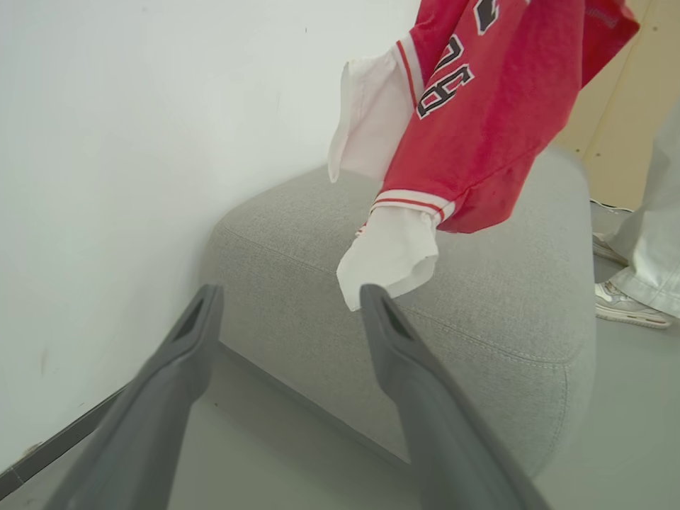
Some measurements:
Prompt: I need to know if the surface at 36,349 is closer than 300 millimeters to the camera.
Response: No

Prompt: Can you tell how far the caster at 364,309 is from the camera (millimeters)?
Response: Not in this picture

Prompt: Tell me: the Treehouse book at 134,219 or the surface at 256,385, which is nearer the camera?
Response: Not found

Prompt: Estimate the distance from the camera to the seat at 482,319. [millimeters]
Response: 393 millimeters

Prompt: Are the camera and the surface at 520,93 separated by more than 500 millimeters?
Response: No

